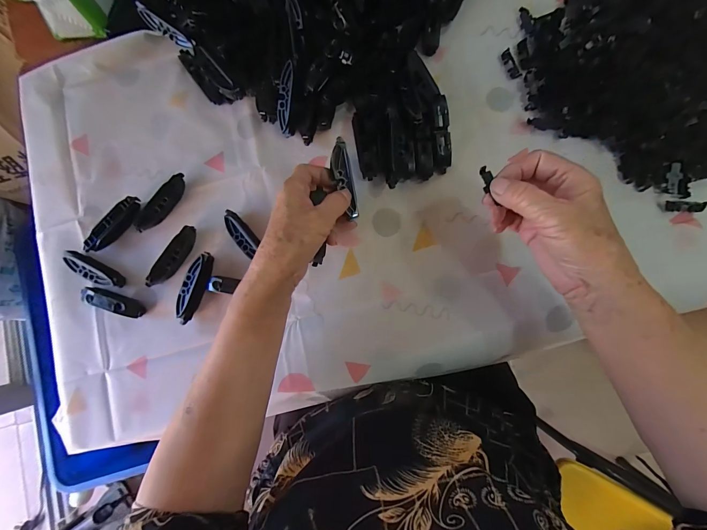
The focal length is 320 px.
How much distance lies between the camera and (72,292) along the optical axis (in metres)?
0.37

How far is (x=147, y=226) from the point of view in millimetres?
371

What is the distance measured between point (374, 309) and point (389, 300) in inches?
0.76

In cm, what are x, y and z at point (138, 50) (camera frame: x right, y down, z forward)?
(-26.5, -26.4, 39.1)

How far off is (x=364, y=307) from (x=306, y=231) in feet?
0.39

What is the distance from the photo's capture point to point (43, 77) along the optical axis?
1.292 feet

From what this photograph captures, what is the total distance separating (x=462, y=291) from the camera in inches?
13.32

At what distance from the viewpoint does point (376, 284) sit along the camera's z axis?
35.3 centimetres

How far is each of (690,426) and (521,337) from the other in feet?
0.43

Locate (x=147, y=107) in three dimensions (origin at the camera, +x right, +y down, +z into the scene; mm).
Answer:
(-257, -196, 396)

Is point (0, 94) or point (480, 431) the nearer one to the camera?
point (480, 431)

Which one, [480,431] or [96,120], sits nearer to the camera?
[480,431]

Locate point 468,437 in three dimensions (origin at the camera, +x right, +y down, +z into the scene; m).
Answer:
(0.108, 0.162, 0.298)

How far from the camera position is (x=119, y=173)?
388 millimetres

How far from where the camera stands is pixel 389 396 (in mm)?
367

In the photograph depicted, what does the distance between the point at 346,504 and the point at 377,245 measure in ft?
0.78

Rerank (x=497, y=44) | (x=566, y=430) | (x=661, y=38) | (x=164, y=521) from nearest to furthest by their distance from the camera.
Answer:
(x=164, y=521) → (x=661, y=38) → (x=497, y=44) → (x=566, y=430)

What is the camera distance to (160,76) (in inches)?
15.57

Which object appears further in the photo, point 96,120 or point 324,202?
point 96,120

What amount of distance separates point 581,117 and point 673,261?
0.18 m

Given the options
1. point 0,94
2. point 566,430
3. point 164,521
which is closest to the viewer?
point 164,521

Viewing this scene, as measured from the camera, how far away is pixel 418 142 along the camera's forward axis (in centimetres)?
34.9

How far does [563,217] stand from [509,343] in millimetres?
165
